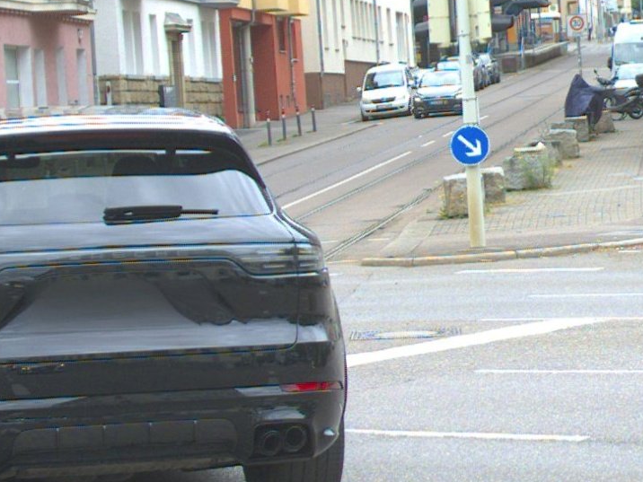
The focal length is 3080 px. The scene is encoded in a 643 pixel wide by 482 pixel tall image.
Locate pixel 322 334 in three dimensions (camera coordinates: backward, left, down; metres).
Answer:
(-11.28, -0.01, 0.34)

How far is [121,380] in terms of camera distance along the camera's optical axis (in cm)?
1109

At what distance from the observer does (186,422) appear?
11.2m

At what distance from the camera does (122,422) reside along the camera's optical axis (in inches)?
440

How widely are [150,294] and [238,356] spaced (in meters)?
0.39

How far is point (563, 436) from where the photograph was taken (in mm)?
14982

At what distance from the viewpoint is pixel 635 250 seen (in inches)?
1196

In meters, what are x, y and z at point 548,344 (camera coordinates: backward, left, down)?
(-20.20, -1.49, 0.67)

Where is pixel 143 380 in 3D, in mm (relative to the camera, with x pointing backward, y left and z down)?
(-11088, 636, 495)

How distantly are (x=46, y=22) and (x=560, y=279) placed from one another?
43.2 meters

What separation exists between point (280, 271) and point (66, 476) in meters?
1.07

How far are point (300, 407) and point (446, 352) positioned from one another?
8446mm

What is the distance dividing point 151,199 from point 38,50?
195ft

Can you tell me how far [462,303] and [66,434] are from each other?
13.9m

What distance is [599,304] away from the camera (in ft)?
77.6

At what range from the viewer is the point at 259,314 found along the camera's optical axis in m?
11.2

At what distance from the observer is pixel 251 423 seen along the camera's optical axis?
11.2 m

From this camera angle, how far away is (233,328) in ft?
36.6
